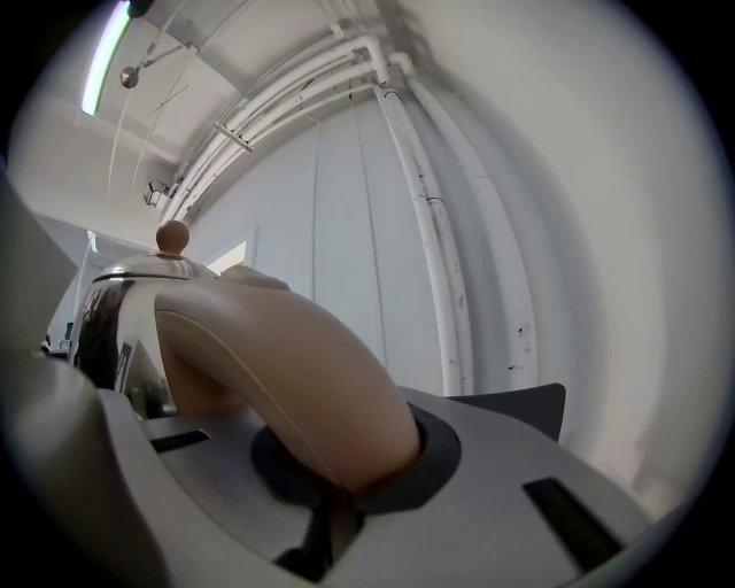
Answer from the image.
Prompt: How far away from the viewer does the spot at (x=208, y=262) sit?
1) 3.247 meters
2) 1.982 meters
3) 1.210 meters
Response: 3) 1.210 meters

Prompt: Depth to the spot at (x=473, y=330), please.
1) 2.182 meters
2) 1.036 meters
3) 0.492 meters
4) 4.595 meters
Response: 3) 0.492 meters

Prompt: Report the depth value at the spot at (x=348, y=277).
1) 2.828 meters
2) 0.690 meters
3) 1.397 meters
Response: 2) 0.690 meters

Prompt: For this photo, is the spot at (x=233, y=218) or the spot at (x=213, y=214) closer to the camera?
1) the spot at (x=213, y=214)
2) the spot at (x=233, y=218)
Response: 2) the spot at (x=233, y=218)

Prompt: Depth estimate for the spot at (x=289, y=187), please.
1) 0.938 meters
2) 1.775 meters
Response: 1) 0.938 meters

